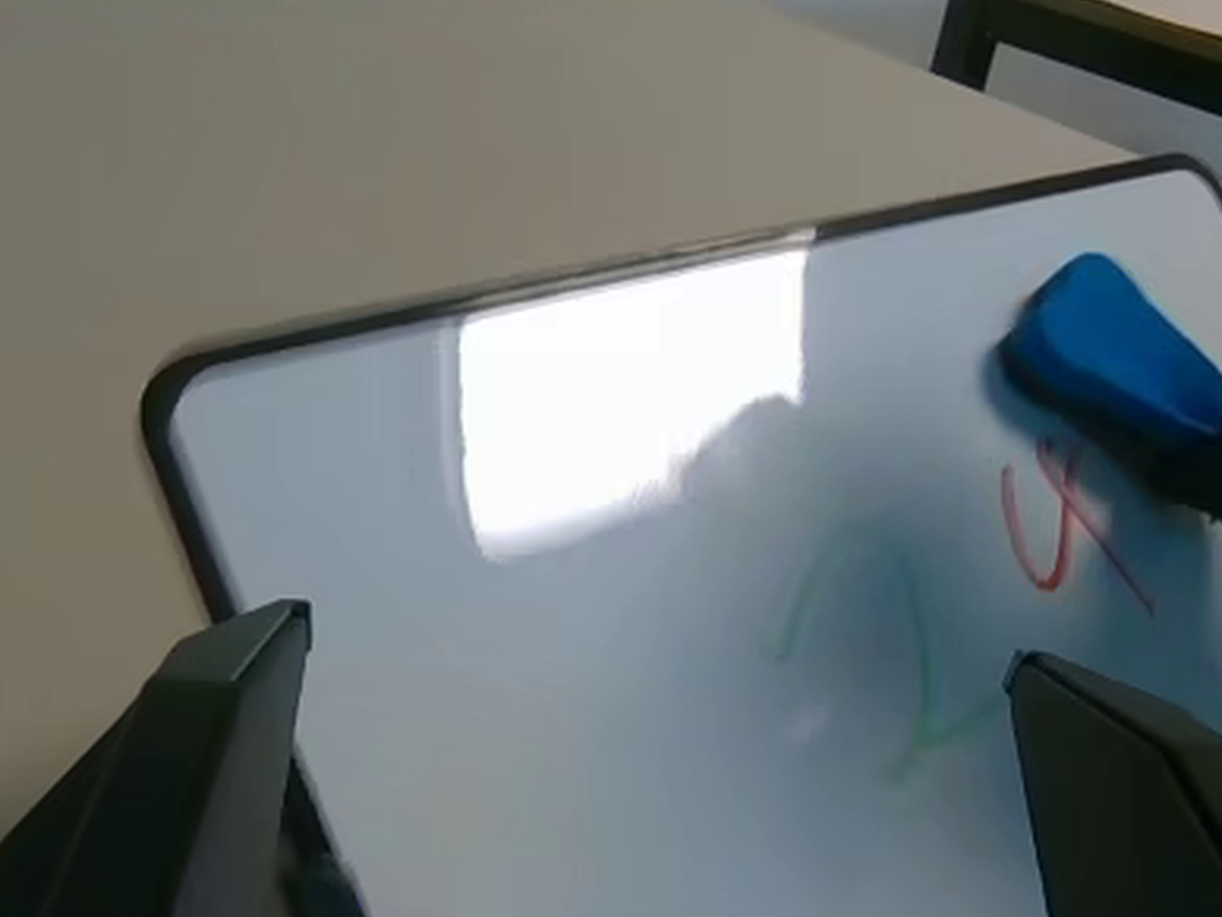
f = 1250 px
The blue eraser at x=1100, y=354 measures 2.0 centimetres across.
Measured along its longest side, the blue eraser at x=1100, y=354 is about 3.2 centimetres.
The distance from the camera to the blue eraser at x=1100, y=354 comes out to 18.5 centimetres.
